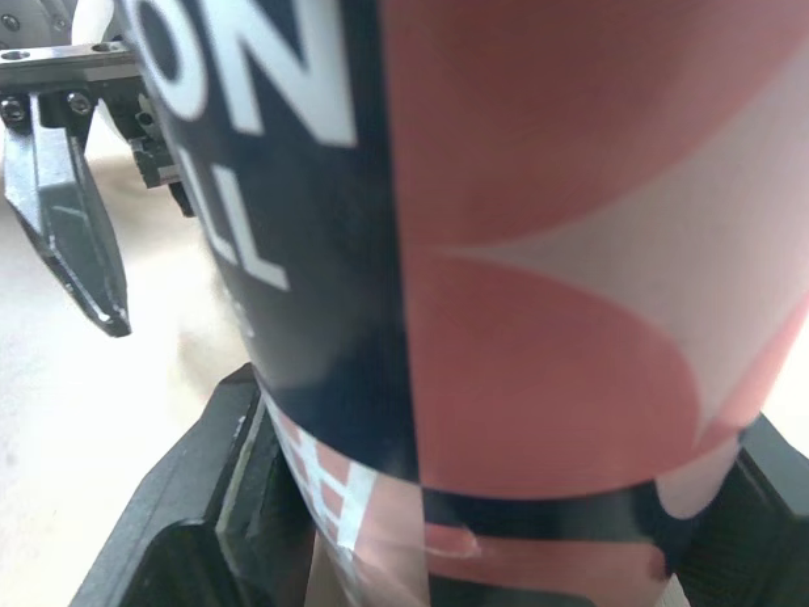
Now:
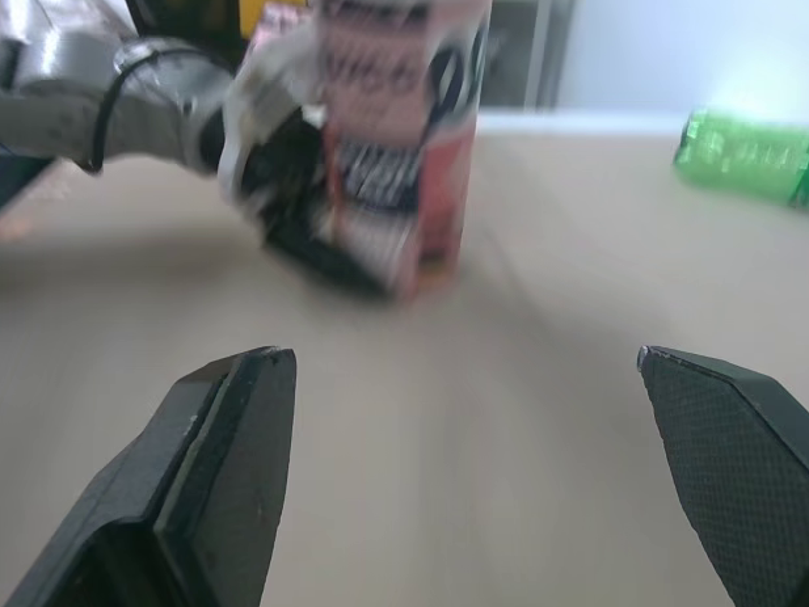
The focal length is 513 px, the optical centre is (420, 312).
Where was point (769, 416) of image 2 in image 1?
on the gripper
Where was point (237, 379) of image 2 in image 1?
on the gripper
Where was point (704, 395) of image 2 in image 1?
on the gripper
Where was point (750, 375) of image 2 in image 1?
on the gripper
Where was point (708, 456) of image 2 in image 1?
on the gripper
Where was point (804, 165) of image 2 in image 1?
out of view
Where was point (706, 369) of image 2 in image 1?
on the gripper
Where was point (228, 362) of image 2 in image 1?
on the gripper
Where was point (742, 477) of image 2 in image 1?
on the gripper
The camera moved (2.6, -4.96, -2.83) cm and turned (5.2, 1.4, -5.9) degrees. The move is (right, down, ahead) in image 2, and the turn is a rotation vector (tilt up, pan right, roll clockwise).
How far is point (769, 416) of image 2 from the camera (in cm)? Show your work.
Match in image 1: it moves with the camera, so can't triangulate
Depth by eye ≈ 6.7 cm
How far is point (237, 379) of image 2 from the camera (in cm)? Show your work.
Match in image 1: it moves with the camera, so can't triangulate
Depth by eye ≈ 7.3 cm
